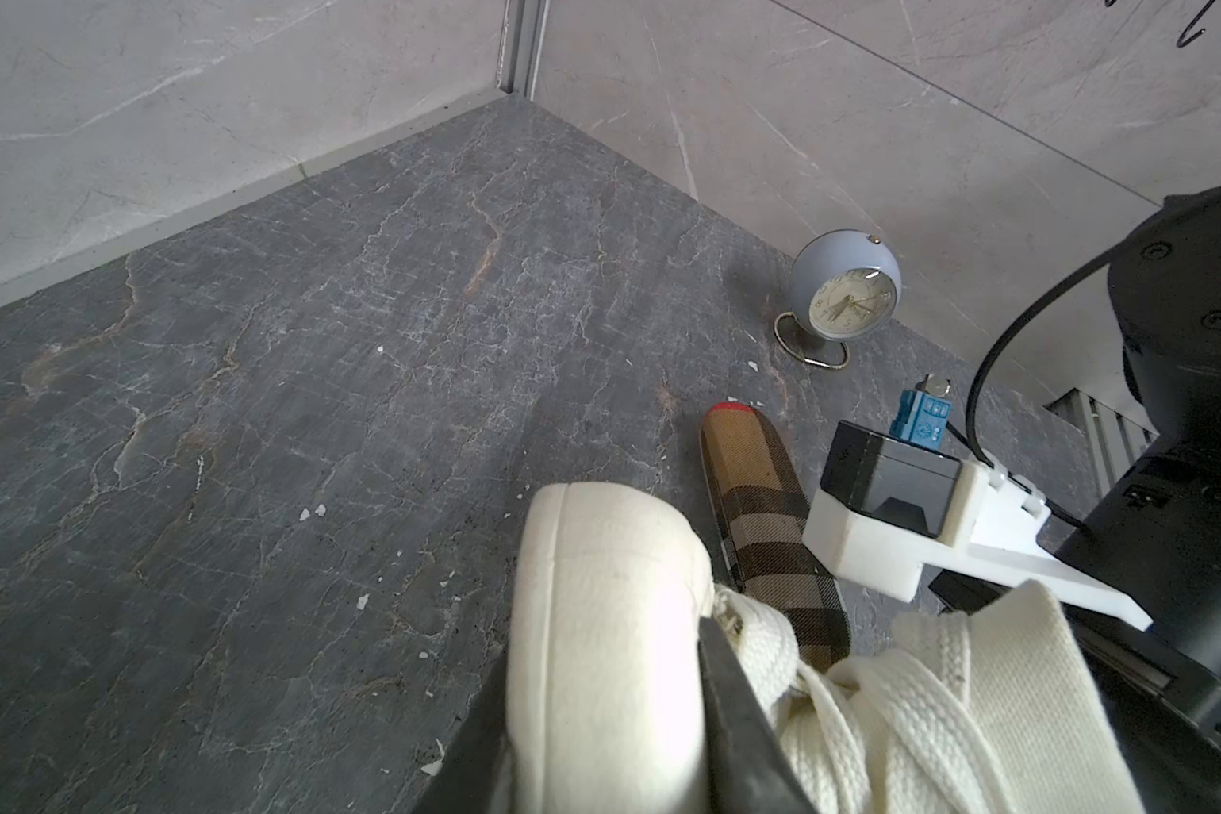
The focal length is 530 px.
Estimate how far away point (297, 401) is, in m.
0.31
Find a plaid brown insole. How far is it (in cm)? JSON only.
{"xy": [779, 572], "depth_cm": 29.1}
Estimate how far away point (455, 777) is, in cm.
6.3
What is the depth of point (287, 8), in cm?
39.2
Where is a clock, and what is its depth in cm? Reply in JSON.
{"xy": [842, 285], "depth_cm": 43.3}
